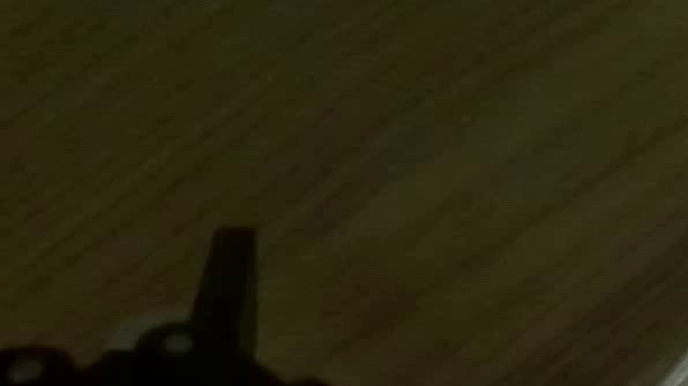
Prompt: Find the depth of pixel <89, 251>. [mm]
Response: 180 mm

Prompt: Give the 3D distance separating pixel <125, 62> and pixel <396, 171>. [mm]
Response: 66 mm

Prompt: What depth does the camera see pixel <311, 28> at, in mm?
Response: 192 mm

Prompt: How far away from the viewer does pixel <52, 123> sit, in mm?
Response: 177 mm

